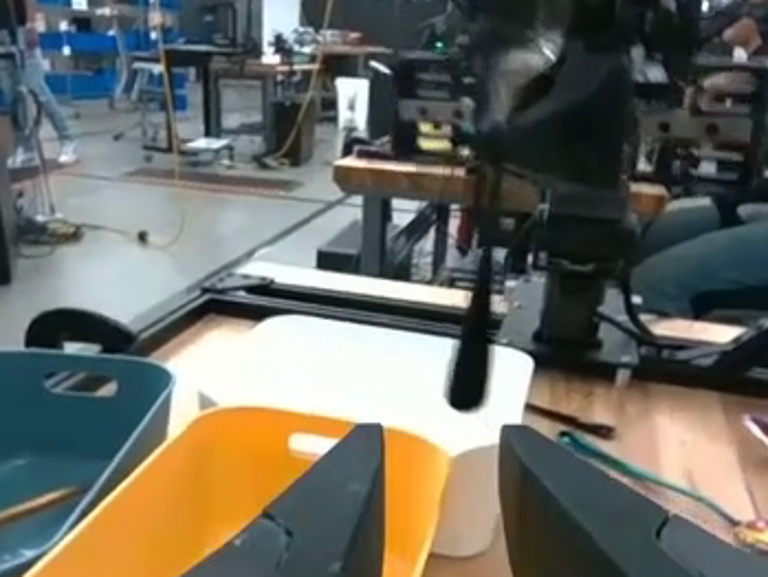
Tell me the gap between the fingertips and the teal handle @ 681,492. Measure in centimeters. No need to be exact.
My estimate: 43 cm.
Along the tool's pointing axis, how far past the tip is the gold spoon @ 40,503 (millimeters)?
Still 269 mm.
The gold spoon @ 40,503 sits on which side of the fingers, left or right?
Left, I think.
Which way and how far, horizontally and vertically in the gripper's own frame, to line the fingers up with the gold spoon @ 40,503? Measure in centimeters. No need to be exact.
Move the gripper 22 cm left and 19 cm down.
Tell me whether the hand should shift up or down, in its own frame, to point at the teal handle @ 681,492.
It's down.
